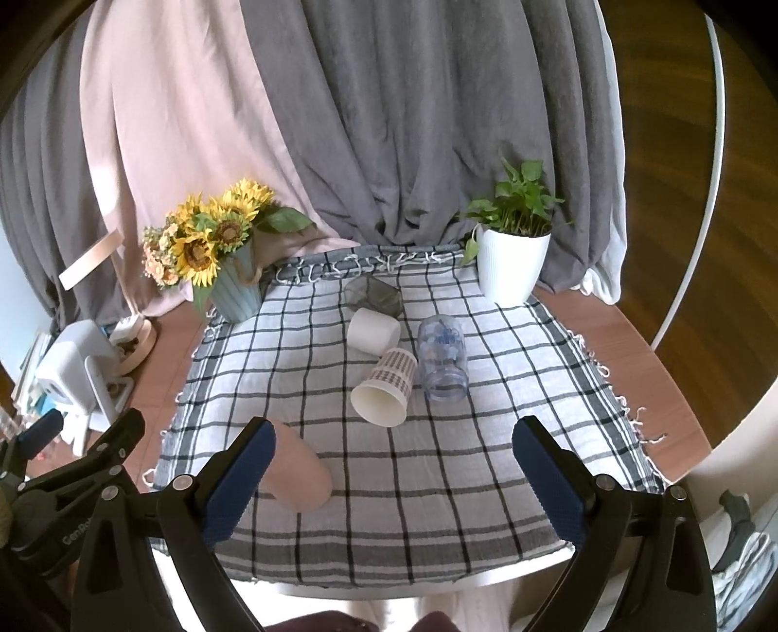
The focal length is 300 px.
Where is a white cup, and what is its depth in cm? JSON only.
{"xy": [374, 332], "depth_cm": 44.7}
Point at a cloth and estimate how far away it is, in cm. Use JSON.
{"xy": [433, 499], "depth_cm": 30.6}
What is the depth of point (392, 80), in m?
0.419
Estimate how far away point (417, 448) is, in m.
0.358
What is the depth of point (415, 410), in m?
0.403
